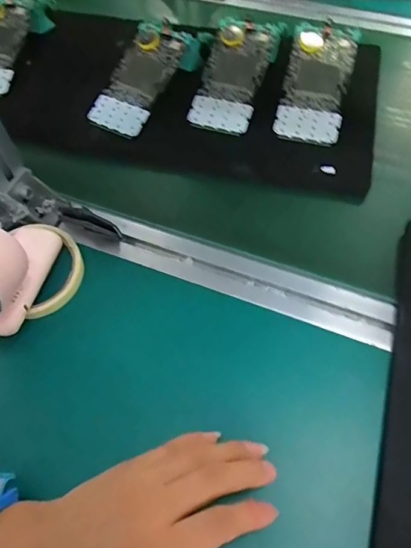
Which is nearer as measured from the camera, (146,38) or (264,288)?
(264,288)

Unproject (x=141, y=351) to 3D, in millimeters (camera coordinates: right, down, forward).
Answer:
(-57, 70, 370)

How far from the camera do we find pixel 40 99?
54.7 centimetres

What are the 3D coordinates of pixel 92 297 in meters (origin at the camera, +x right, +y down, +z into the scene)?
(-0.099, 0.021, 0.362)

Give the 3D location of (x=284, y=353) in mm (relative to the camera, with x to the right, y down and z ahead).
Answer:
(73, 74, 383)

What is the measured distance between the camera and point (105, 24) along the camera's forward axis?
57.4 centimetres

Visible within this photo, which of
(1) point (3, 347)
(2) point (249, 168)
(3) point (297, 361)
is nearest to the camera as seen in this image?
(1) point (3, 347)

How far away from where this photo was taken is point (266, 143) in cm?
44.4

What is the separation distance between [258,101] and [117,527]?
0.41 metres

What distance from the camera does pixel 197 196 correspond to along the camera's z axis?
456mm

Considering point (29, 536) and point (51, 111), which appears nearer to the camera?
point (29, 536)

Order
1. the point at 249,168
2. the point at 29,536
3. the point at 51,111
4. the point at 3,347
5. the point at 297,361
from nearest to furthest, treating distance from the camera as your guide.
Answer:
the point at 29,536, the point at 3,347, the point at 297,361, the point at 249,168, the point at 51,111

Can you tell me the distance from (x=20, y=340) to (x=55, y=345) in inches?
1.09

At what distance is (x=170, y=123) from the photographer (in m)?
0.46

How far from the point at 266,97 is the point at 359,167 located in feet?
0.42

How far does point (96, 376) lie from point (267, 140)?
0.29 m

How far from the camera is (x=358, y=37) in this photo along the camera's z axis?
1.522 feet

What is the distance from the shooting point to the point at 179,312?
0.38 meters

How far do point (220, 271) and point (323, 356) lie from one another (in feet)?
0.40

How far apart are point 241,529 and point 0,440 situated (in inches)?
7.95

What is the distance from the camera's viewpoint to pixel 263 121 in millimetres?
451

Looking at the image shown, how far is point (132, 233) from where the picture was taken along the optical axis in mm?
388

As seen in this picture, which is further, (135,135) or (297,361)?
(135,135)
